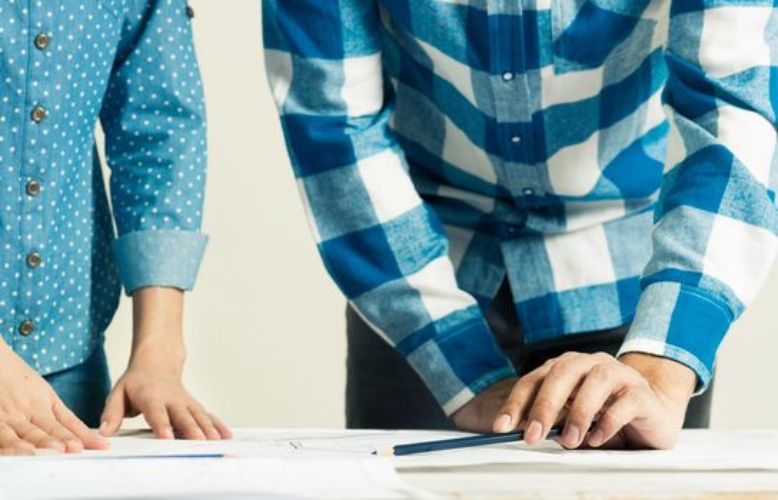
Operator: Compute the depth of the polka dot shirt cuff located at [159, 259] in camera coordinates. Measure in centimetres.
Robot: 219.1 cm or so.
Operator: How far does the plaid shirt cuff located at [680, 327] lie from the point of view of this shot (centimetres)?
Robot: The camera is 193.6 cm from the plaid shirt cuff located at [680, 327].
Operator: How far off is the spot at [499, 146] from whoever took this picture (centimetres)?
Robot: I'd estimate 221.8 cm.
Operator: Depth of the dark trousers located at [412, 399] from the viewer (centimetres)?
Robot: About 235.5 cm.
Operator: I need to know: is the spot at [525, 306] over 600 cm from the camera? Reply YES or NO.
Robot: NO
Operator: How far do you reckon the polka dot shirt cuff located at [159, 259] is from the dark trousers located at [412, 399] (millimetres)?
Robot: 350 mm or so.
